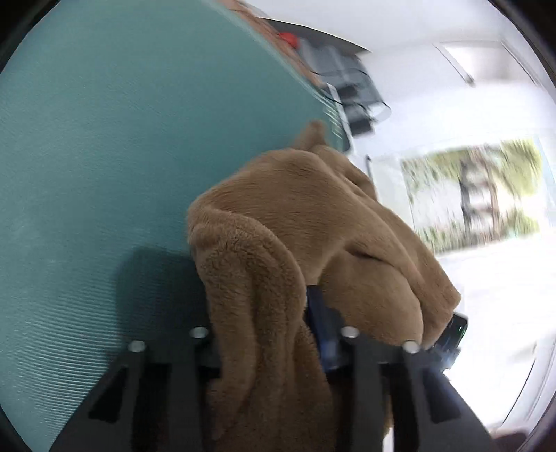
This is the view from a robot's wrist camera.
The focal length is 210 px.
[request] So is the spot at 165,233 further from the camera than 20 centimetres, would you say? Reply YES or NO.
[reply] NO
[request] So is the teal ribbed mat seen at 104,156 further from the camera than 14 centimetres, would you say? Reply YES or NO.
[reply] NO
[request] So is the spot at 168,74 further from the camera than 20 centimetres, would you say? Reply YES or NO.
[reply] NO
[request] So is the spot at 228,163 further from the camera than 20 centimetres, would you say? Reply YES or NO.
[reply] NO
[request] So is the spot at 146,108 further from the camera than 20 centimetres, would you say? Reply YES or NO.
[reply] NO
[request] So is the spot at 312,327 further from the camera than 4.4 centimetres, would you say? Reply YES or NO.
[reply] YES
